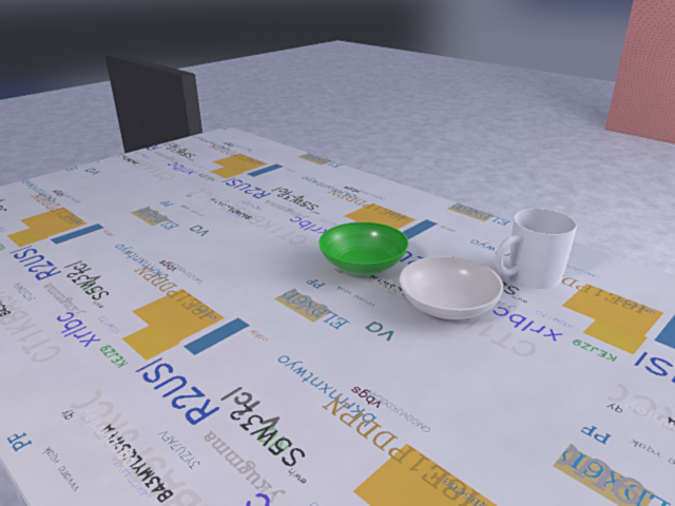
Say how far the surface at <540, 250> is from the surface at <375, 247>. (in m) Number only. 0.23
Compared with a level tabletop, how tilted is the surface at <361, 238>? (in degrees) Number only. 46
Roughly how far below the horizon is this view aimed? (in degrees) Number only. 29
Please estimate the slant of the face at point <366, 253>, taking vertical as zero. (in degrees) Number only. 88
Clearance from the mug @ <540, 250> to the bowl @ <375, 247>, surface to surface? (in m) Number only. 0.11
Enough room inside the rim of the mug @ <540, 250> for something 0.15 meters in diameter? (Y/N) N
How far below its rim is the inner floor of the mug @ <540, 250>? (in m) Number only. 0.08
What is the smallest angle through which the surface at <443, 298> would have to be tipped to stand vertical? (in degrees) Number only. 90
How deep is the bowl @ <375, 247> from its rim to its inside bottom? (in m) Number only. 0.03
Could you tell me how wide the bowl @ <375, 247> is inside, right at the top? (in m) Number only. 0.12
